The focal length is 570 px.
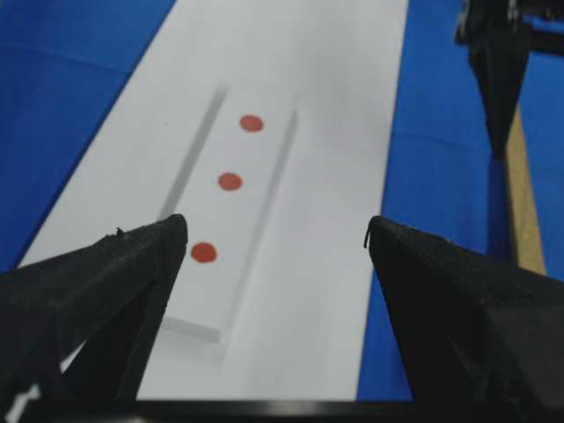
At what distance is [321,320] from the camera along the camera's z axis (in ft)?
1.203

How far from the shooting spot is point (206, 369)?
336mm

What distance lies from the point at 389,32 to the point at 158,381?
0.414 metres

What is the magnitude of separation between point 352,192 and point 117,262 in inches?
13.11

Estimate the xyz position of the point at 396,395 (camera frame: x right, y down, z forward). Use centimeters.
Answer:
(6.9, 11.1, 34.4)

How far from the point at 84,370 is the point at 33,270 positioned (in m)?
0.029

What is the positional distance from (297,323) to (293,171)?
130 mm

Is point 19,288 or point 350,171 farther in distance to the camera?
point 350,171

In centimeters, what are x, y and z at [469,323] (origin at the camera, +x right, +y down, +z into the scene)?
(3.2, 1.9, 9.7)

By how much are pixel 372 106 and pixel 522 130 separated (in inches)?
5.24

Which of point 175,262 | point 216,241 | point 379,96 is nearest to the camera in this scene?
point 175,262

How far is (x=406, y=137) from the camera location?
485 millimetres

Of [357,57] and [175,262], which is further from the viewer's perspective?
[357,57]

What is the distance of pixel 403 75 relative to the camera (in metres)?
0.536

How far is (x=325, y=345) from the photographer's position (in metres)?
0.356

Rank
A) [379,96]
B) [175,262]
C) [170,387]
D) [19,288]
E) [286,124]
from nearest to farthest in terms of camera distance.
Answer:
[19,288] < [175,262] < [170,387] < [286,124] < [379,96]

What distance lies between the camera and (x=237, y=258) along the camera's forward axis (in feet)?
1.183

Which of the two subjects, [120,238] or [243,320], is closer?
[120,238]

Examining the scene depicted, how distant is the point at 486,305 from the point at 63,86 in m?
0.446

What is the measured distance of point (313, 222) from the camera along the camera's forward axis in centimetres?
41.4

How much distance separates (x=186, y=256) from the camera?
35.5 centimetres

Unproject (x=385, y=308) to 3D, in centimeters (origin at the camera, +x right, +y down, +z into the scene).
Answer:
(6.9, 6.5, 37.9)

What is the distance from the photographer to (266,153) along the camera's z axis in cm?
42.0
